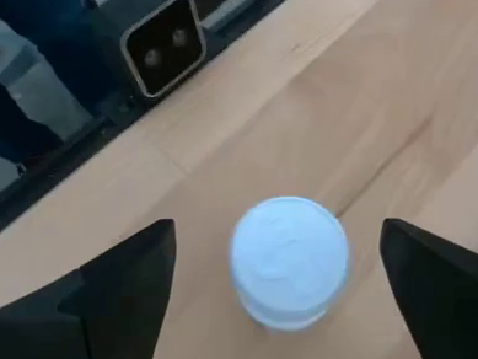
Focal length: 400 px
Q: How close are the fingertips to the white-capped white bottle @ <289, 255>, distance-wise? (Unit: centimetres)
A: 0.7 cm
